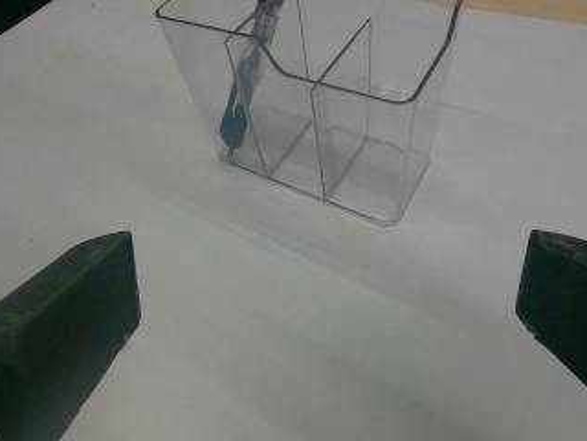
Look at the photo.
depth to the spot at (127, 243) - 8.2 cm
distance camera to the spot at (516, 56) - 28.2 cm
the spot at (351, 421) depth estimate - 16.8 cm
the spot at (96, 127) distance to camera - 30.3 cm
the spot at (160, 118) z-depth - 29.8 cm
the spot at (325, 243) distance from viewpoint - 21.8 cm
